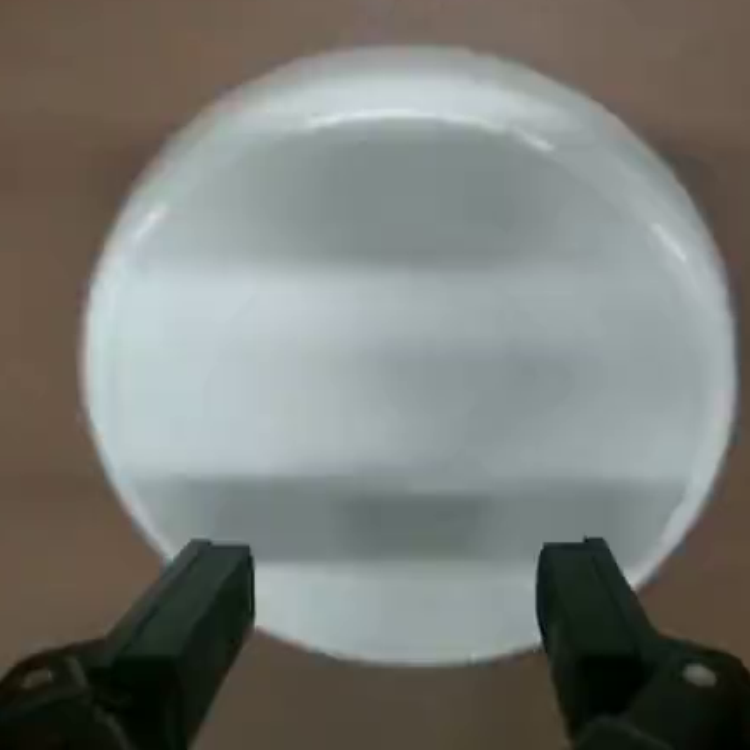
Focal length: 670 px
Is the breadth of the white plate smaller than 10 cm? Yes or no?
No.
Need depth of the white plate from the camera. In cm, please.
About 16.4 cm.
